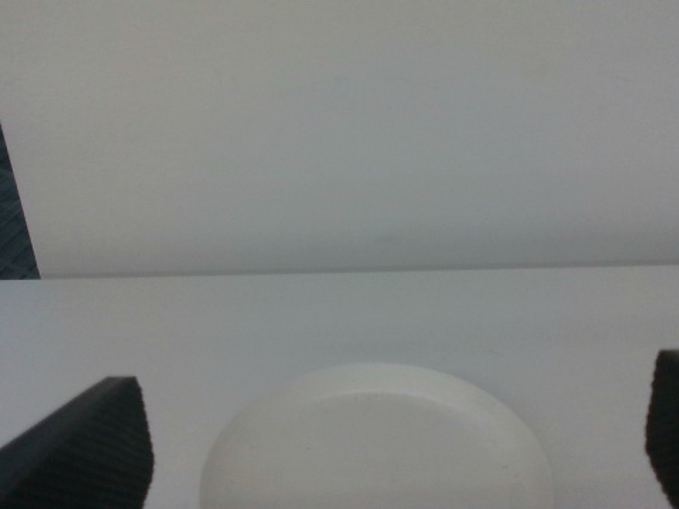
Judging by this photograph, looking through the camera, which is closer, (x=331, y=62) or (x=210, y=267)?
(x=331, y=62)

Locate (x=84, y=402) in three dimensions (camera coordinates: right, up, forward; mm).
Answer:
(-40, -23, 103)

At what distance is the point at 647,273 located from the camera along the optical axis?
59.0cm

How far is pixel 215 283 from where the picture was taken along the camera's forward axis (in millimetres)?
598

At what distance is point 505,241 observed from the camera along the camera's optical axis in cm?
65.5

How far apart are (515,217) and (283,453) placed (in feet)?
1.20

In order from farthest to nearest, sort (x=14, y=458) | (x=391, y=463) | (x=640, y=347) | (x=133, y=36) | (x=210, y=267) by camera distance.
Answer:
(x=210, y=267) > (x=133, y=36) > (x=640, y=347) > (x=391, y=463) > (x=14, y=458)

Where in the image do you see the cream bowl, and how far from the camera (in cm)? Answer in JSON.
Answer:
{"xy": [378, 439], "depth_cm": 40.3}

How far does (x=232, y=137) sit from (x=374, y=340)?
0.776 ft

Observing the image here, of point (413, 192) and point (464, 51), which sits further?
point (413, 192)

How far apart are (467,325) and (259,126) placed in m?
0.26

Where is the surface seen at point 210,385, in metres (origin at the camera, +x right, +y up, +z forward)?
(-0.091, -0.093, 0.460)

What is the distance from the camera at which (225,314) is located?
54.7 centimetres

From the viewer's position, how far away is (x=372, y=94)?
583mm

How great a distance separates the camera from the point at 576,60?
1.879 ft

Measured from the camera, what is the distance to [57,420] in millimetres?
97

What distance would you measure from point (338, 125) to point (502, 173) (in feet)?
0.55

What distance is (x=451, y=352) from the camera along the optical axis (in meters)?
0.48
